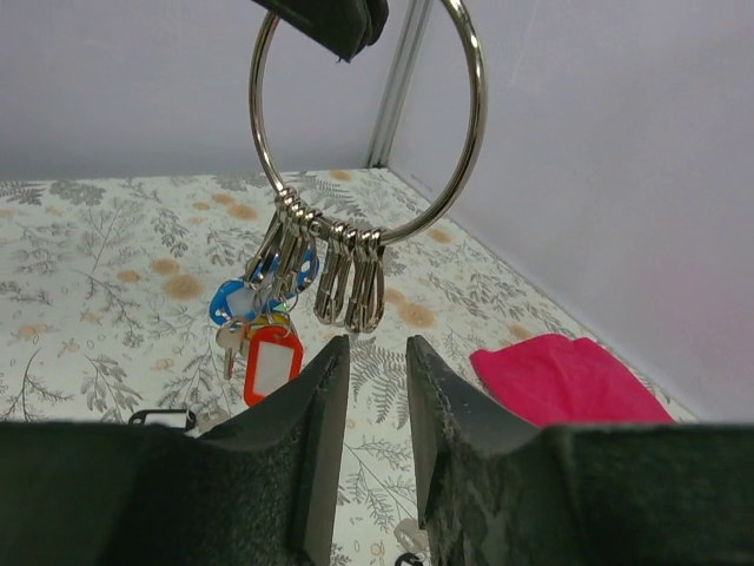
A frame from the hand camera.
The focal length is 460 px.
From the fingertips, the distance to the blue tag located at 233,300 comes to 6.0cm.
